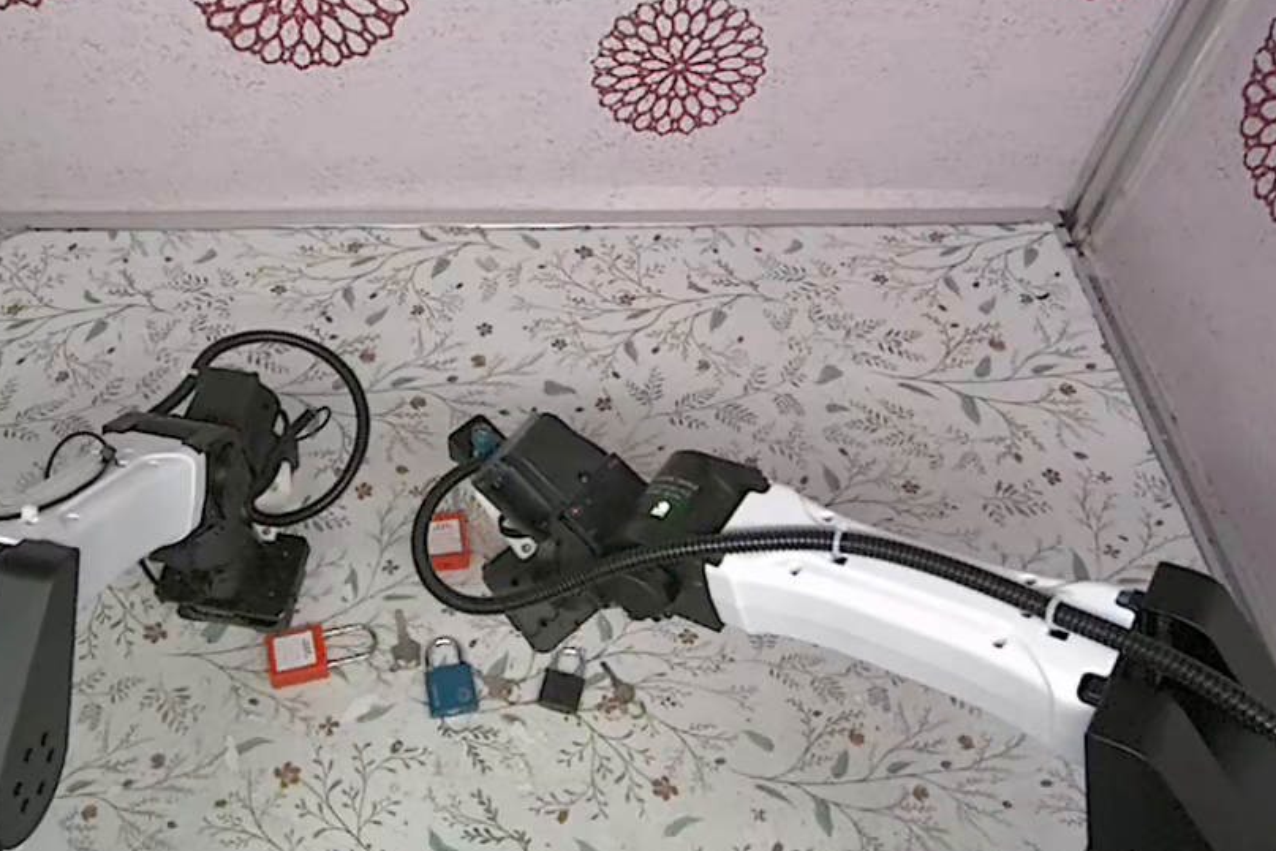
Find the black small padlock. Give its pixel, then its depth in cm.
(565, 693), 91.5 cm
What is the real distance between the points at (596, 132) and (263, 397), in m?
0.534
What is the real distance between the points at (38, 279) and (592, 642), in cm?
66.1
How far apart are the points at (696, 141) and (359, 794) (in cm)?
71.6
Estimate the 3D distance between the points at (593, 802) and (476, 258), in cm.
55.2
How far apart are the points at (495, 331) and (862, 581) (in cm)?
64.5
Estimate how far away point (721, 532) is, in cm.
57.8
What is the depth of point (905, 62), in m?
1.148
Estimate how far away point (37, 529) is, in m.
0.536
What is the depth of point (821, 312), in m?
1.164
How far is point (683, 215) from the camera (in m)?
1.272
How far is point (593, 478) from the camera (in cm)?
65.2
